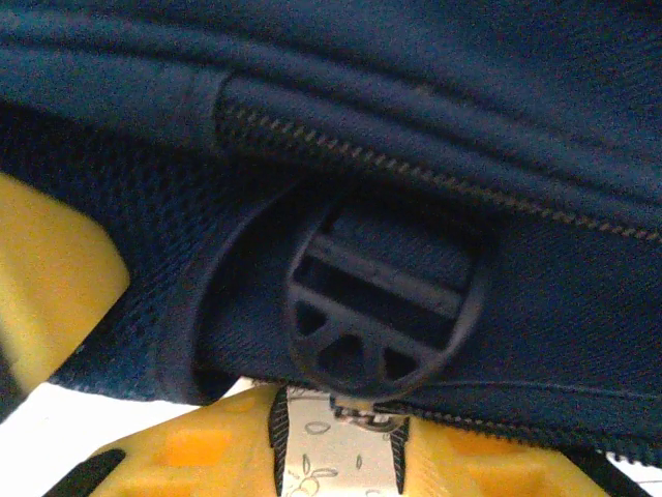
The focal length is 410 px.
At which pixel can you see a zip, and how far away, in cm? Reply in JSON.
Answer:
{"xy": [414, 171], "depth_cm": 5.5}

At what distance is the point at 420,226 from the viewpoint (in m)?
0.067

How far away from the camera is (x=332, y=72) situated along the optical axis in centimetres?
5.3

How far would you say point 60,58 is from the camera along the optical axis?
53mm

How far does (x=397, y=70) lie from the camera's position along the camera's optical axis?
2.04 inches

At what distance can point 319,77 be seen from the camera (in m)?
0.053

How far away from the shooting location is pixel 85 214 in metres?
0.066

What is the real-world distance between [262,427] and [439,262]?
0.042 m

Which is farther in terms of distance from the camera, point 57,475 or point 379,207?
point 57,475

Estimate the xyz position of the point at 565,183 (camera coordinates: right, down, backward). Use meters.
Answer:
(0.030, -0.008, -0.052)

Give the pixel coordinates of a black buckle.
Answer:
(383, 311)

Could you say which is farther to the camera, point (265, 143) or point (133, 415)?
point (133, 415)

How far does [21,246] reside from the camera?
0.052 metres

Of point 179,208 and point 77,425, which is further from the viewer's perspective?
point 77,425

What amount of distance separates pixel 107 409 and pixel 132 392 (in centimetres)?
6.4

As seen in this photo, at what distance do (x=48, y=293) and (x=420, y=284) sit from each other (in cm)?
5.4

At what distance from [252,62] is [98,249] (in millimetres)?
39

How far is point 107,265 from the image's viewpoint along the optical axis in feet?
0.217

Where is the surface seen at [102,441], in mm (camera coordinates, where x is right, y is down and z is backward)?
(-65, 54, -112)
